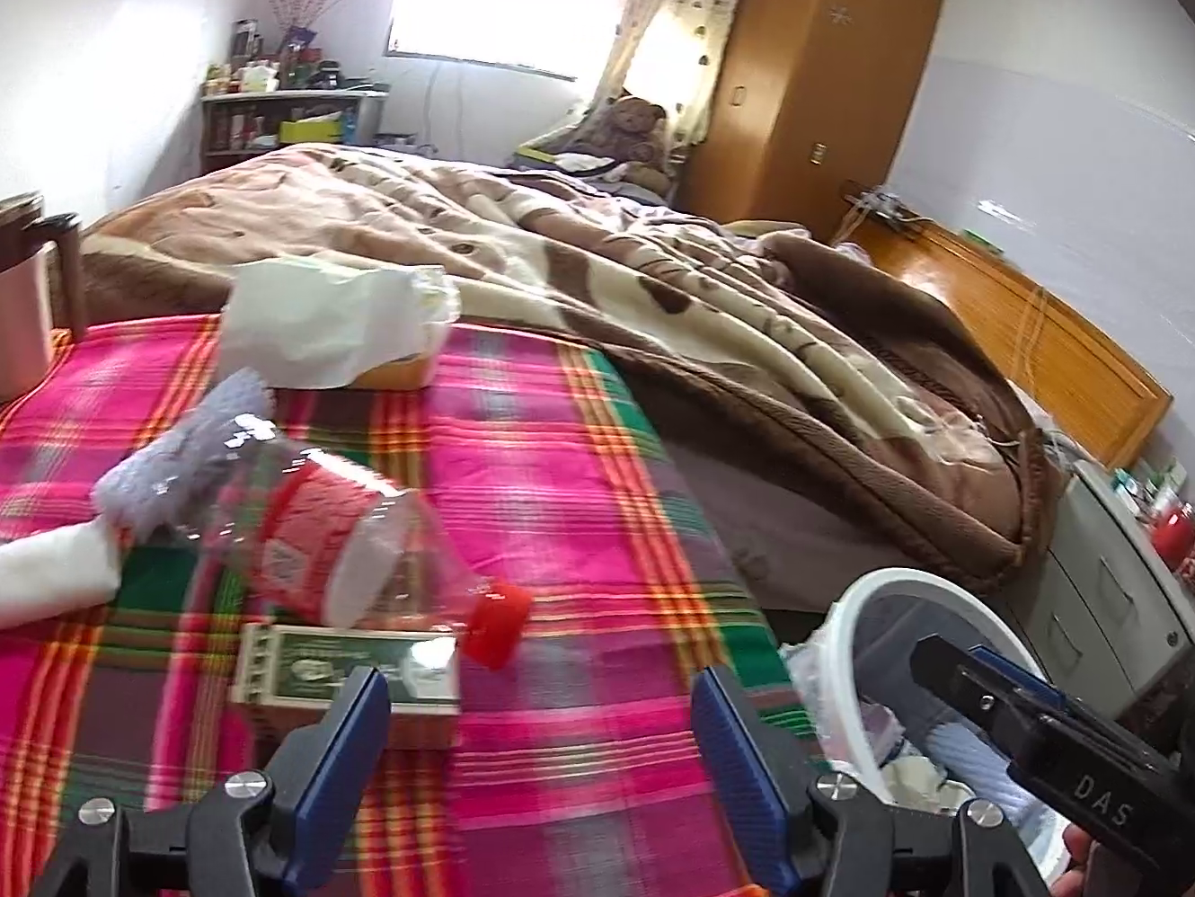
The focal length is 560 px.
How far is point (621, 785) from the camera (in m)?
0.183
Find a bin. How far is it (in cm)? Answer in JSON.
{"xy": [896, 612], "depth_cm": 32.7}
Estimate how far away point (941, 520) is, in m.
0.575
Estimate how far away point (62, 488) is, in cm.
20.8
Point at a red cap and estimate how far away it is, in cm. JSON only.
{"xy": [497, 623], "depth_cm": 17.8}
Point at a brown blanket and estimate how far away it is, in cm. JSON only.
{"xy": [635, 271], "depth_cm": 70.2}
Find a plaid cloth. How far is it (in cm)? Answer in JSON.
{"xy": [547, 487], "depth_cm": 29.1}
